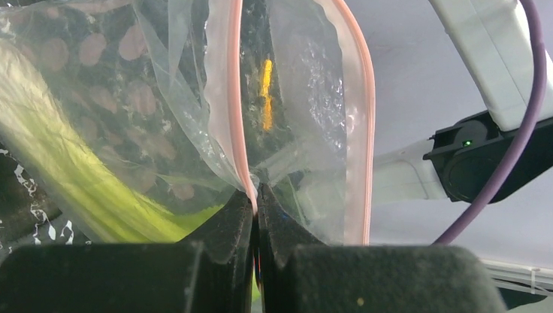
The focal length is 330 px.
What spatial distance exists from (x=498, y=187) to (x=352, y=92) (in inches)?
9.22

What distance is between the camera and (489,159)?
12.55 inches

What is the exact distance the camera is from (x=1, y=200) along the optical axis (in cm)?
28.2

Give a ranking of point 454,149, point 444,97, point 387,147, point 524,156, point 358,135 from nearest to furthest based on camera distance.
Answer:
point 358,135 → point 524,156 → point 454,149 → point 444,97 → point 387,147

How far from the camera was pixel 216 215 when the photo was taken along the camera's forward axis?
3.94 inches

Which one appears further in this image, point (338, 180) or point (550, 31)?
point (550, 31)

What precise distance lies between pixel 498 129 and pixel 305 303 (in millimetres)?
364

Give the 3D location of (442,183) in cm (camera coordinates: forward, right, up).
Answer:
(35.6, 17.7, -2.8)

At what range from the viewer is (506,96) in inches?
11.82

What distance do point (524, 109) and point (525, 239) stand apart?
0.491 metres

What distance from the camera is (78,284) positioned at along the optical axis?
1.19 inches

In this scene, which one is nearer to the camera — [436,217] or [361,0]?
[361,0]

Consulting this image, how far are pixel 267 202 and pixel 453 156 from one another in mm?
285

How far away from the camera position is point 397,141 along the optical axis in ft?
2.303

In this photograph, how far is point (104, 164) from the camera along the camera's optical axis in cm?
22.1

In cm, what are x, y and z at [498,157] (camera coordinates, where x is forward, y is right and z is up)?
(31.4, 20.9, -0.1)

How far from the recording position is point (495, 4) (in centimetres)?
27.4

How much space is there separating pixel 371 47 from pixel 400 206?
1.173 ft

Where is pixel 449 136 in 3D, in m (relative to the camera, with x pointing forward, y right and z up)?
(0.373, 0.194, 0.023)

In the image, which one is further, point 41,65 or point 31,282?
point 41,65

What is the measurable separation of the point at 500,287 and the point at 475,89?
15.59 inches

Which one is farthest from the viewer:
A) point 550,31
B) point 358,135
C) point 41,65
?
point 550,31

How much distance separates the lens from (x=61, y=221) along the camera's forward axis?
32.8cm
